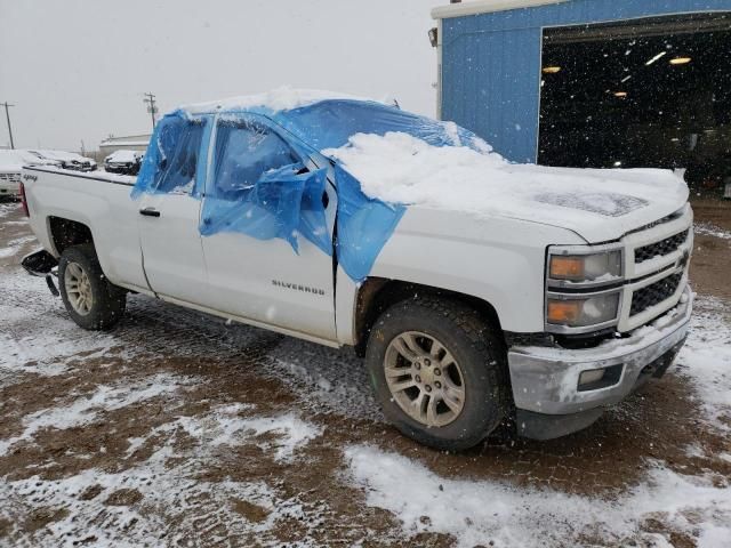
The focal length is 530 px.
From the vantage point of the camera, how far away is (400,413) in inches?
115

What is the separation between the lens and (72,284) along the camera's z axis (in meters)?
4.96

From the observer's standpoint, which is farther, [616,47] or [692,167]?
[692,167]

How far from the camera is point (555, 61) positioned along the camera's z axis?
14422mm

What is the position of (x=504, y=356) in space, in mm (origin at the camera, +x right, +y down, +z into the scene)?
(683, 407, 2623)

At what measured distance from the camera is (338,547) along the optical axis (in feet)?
7.25

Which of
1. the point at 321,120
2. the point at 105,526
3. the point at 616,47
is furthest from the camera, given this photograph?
the point at 616,47

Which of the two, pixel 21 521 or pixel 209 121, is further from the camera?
pixel 209 121

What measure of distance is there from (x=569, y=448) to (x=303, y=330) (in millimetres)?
1653

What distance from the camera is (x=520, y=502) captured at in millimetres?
2445

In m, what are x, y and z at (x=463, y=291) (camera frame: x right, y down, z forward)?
(0.46, 0.08, 2.51)

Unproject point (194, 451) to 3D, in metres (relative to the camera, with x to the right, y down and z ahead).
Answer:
(-0.93, 0.97, 2.91)

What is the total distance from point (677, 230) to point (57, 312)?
18.4 ft

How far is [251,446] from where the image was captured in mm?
2936

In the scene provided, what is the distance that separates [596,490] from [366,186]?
1.87 meters

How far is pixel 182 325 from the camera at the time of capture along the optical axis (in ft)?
16.4

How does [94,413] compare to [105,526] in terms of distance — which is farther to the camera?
[94,413]

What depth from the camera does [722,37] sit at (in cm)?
1251

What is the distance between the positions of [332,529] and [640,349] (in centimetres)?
159

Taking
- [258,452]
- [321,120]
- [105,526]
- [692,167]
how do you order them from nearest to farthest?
[105,526]
[258,452]
[321,120]
[692,167]

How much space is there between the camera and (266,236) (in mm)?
3213

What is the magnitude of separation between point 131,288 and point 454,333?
3011 mm

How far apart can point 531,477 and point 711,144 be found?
22855 millimetres
